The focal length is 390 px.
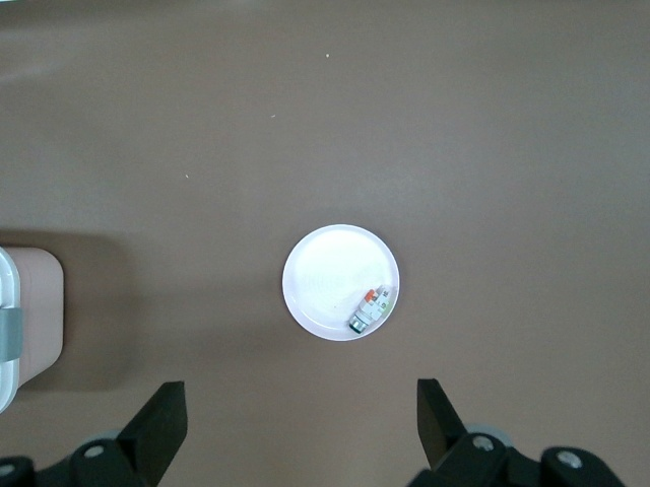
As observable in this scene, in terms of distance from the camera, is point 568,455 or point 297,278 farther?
point 297,278

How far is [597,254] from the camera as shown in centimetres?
63.6

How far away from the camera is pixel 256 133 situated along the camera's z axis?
621 millimetres

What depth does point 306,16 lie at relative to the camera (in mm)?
612

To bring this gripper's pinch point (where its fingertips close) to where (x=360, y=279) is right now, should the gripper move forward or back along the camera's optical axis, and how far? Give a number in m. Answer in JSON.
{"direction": "forward", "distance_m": 0.468}

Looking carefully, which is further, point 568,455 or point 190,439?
point 190,439

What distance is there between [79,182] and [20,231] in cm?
12.5

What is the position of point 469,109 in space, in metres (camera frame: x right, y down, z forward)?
(0.227, -0.217, 0.623)

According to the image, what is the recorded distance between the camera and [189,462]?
64.5cm

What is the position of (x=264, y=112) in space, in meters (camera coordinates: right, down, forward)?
(-0.099, -0.210, 0.619)

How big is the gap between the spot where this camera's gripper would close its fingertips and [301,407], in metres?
0.523

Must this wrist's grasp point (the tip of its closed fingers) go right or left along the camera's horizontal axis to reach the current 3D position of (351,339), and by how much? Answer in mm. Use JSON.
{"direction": "right", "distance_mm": 50}

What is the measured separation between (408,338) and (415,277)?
100mm

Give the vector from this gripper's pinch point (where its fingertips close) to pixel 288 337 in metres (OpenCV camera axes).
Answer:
(-0.052, 0.090, 0.473)

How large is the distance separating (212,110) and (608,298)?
2.334 ft

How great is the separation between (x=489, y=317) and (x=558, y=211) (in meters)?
0.204

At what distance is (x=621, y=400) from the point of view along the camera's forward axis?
64.9cm

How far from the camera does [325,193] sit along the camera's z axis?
0.627m

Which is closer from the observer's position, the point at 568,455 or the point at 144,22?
the point at 568,455

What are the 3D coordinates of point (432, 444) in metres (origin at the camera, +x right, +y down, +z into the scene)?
(0.034, 0.065, 0.128)

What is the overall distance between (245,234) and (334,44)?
0.333 metres

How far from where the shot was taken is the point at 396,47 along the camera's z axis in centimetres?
61.6

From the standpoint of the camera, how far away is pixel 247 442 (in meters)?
0.645

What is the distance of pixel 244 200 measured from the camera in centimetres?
62.6
